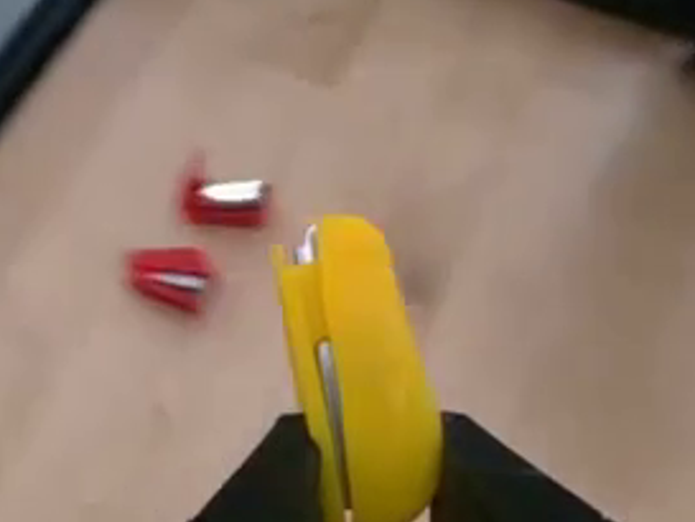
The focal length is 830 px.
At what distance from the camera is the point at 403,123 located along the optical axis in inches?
16.60

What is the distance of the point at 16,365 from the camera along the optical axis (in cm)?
35.1

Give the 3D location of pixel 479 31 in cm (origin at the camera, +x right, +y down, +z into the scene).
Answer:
(6.9, -12.1, 45.2)

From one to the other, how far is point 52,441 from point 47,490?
2.0 cm

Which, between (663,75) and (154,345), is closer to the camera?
(154,345)

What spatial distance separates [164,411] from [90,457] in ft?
0.117

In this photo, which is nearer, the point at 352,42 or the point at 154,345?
the point at 154,345

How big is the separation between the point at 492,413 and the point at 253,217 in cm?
13.9

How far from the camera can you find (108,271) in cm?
37.5

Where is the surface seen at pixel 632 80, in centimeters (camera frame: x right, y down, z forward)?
(14.6, -9.2, 44.1)

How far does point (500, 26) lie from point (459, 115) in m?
0.064

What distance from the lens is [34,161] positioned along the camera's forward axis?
0.401 m

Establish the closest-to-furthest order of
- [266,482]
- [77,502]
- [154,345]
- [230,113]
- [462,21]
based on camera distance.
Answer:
[266,482] < [77,502] < [154,345] < [230,113] < [462,21]

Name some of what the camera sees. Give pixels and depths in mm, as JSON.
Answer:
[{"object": "yellow stapler", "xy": [355, 367], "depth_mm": 98}]

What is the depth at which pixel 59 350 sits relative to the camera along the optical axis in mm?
356

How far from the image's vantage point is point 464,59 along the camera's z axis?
44.2 cm

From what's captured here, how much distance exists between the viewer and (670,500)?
13.33 inches

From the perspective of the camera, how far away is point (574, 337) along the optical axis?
371 millimetres
